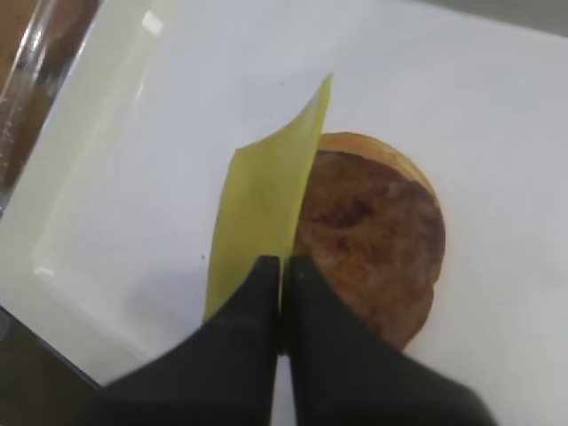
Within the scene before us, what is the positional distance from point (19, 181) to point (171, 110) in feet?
0.33

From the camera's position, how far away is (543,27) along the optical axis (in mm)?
194

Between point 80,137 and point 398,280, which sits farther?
point 80,137

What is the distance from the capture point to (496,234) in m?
0.19

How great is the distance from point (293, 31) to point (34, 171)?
0.17 meters

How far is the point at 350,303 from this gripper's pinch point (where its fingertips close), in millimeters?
53

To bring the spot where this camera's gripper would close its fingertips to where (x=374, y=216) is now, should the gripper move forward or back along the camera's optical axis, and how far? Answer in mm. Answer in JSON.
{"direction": "forward", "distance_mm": 48}

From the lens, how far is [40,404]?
0.25 m

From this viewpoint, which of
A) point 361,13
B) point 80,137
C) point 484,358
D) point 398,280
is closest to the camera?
point 398,280

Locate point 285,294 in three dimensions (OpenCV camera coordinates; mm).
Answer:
(0, 25, 114)

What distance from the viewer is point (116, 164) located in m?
0.27

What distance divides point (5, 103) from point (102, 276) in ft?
0.37

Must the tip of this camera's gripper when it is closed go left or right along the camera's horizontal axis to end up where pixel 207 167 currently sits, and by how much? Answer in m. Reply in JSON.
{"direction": "left", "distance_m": 0.044}

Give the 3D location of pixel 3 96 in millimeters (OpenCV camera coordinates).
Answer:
(-159, -58, 245)

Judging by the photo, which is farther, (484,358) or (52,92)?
(52,92)

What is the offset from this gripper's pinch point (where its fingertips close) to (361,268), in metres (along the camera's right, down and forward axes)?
(0.030, 0.002, 0.045)

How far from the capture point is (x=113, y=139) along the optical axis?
27.1cm

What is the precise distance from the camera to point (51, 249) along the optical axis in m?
0.28

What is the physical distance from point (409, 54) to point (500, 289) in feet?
0.39

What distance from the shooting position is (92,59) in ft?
0.87

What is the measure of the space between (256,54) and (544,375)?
0.676ft

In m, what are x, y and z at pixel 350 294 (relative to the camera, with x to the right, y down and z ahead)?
(0.025, 0.036, 0.167)

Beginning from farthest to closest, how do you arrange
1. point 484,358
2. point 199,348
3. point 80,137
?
point 80,137
point 484,358
point 199,348

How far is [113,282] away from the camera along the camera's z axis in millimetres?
253

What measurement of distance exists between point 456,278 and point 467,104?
0.262 ft

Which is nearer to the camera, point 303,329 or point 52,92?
point 303,329

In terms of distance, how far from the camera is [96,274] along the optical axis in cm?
25.9
